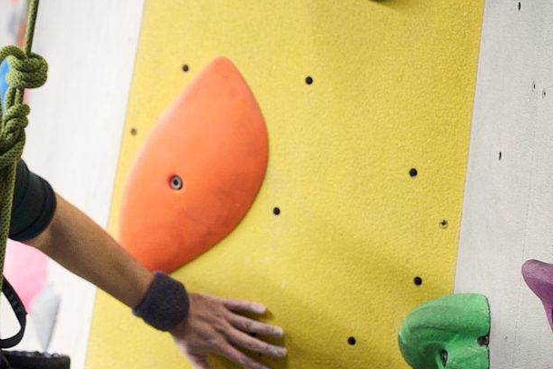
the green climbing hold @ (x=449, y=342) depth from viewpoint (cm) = 248.5
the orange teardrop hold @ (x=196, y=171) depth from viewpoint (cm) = 274.7
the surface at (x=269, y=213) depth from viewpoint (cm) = 270.6
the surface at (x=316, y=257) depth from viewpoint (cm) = 266.1
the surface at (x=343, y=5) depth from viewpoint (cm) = 258.7
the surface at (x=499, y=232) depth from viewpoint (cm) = 237.1
